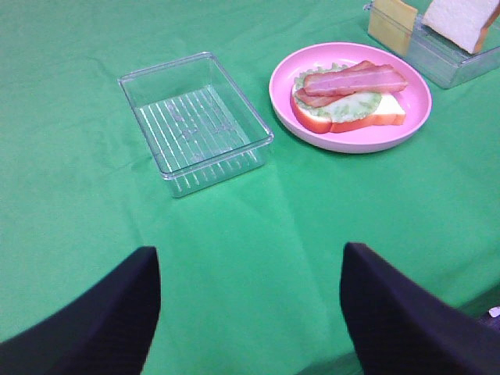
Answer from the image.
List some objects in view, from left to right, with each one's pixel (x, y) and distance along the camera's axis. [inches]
clear plastic container: [200, 130]; 20.0 in
bacon slice: [313, 101]; 19.7 in
green lettuce leaf: [352, 107]; 19.4 in
bacon slice: [384, 78]; 20.5 in
bread slice: [388, 112]; 19.6 in
pink plate: [416, 99]; 20.4 in
clear plastic container: [448, 66]; 21.3 in
bread slice: [466, 23]; 23.6 in

